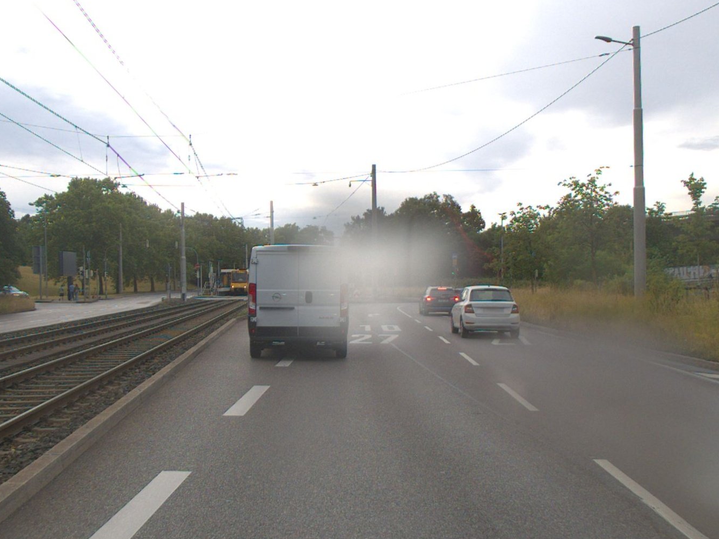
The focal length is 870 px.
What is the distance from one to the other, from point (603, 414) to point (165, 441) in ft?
16.1

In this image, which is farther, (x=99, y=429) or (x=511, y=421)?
(x=511, y=421)

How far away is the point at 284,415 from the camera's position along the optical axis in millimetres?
9379

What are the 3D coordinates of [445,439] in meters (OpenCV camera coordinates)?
(0.80, 1.51, 8.11)

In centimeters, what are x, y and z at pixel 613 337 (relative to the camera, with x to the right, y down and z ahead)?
(633, 162, 2196)

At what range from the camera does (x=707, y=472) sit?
6834 mm

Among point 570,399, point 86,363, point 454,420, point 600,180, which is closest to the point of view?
point 454,420

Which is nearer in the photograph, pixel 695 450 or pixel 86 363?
pixel 695 450

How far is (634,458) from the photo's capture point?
7.37 m

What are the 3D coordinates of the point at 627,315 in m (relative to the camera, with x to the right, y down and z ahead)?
(7.11, 1.16, 23.37)

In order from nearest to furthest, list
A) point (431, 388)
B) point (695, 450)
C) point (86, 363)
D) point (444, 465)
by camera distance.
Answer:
point (444, 465) < point (695, 450) < point (431, 388) < point (86, 363)

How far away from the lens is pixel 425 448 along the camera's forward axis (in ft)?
25.3

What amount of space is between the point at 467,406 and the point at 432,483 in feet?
12.8

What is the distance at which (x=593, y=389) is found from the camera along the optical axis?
12077 millimetres

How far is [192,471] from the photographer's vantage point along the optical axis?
21.8 ft

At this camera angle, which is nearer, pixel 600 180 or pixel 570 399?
pixel 570 399

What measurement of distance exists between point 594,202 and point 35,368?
30.6 meters

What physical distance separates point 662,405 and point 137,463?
19.5ft

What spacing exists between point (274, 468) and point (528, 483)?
6.37ft

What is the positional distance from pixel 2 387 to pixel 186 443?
622 cm

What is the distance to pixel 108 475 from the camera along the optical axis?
21.2 feet

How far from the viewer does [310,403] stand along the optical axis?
10291mm

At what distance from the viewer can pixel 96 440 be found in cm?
781
